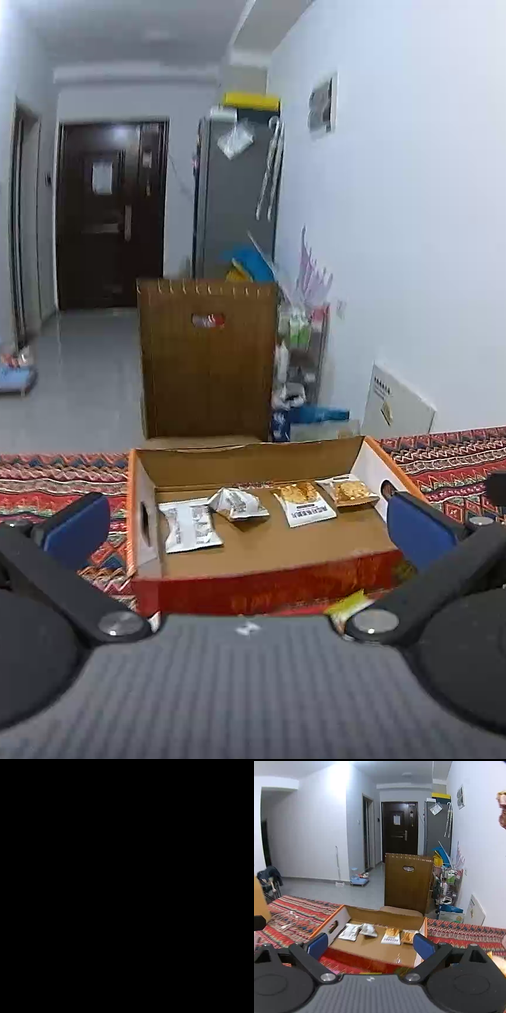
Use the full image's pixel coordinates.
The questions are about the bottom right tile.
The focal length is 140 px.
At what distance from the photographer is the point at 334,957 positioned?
1.234 feet

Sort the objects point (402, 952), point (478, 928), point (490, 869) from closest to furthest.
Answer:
point (402, 952) → point (478, 928) → point (490, 869)

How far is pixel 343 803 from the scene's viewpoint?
7.952 ft

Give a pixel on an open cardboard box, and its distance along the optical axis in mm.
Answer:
[339, 916], 539 mm

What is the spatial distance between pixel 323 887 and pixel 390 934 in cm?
277.2

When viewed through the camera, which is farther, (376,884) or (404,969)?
(376,884)

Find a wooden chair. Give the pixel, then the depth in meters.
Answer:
(406, 885), 1.176 meters

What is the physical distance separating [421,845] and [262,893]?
4578mm

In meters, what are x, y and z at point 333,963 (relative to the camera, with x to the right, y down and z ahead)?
(-0.140, 0.231, 0.377)

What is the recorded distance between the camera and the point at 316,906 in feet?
2.307

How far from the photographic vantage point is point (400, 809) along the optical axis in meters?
4.186

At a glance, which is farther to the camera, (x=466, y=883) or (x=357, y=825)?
(x=357, y=825)

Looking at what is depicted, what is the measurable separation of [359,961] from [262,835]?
16.751 ft

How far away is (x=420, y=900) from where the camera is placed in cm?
116.7

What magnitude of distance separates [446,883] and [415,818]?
3213mm

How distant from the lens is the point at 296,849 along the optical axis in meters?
3.121

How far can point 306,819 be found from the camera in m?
2.738

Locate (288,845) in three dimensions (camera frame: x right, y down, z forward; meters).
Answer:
(-2.381, -1.170, 3.150)

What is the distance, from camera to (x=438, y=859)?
239.5cm
